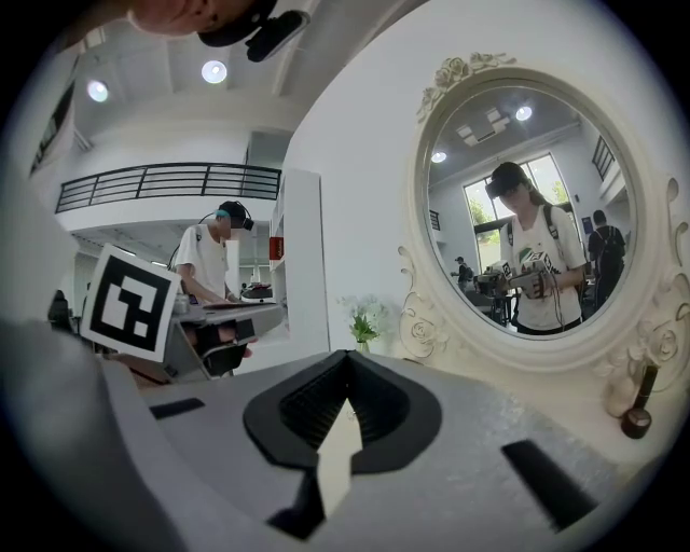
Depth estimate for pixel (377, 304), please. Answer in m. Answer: 0.467 m.
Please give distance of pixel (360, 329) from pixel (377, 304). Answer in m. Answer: 0.098 m.
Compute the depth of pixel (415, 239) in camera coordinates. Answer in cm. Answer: 38.7 cm.
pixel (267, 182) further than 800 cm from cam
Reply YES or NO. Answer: NO.
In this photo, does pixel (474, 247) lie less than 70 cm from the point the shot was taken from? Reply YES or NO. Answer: YES.
